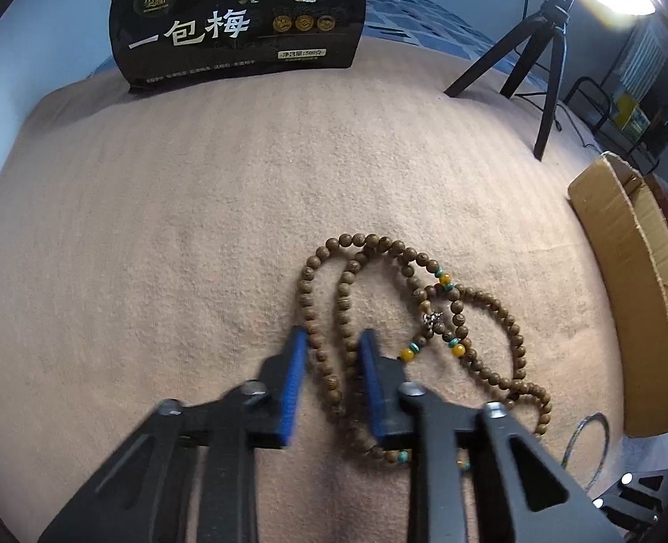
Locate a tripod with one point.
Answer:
(553,79)

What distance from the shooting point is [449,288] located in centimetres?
12.6

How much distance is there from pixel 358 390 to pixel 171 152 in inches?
7.26

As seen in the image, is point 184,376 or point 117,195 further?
point 117,195

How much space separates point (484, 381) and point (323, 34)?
293 mm

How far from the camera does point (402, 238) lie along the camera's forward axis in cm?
14.3

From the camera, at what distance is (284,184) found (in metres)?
0.149

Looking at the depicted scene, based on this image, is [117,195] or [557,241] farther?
[557,241]

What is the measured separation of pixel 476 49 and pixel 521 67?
0.989 feet

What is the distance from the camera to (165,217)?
0.432 ft

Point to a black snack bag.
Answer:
(239, 33)

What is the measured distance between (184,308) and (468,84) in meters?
0.322

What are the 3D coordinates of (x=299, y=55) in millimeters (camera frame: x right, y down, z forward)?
(-32, -201, 198)

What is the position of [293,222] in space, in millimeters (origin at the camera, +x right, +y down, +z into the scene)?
(-21, -25, 140)

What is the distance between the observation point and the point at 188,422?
6.3 cm

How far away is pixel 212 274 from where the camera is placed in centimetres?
12.3

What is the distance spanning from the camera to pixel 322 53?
20.2 cm

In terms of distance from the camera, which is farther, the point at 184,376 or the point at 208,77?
the point at 208,77

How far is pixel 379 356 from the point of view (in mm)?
96
